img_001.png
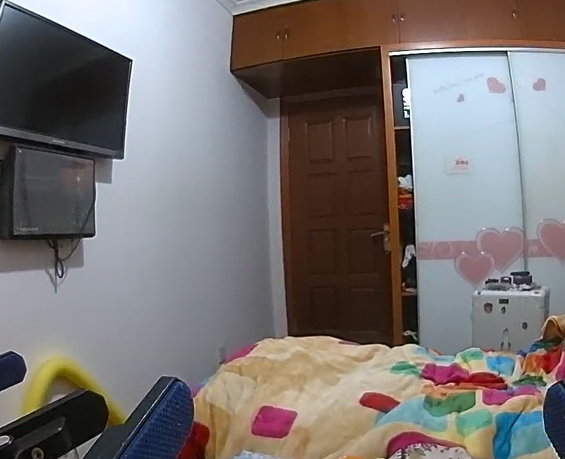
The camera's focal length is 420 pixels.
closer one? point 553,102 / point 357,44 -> point 553,102
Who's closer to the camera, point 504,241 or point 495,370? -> point 495,370
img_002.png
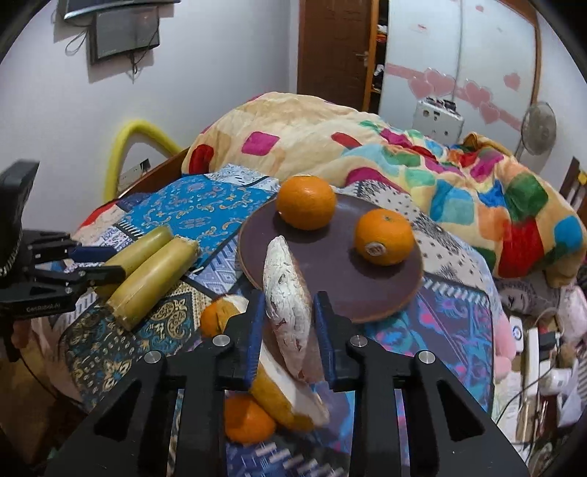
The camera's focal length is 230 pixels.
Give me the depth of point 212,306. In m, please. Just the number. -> 0.16
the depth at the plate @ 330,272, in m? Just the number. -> 0.22
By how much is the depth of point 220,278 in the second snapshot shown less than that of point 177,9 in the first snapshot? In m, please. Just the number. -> 1.87
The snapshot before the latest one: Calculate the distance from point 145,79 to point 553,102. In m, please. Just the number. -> 2.17
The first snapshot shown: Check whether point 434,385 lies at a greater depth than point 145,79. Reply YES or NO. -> NO.
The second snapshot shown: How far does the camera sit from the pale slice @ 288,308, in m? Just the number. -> 0.11
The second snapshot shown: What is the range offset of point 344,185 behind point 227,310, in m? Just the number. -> 0.28
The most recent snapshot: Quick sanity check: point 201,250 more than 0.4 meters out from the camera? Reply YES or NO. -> NO.
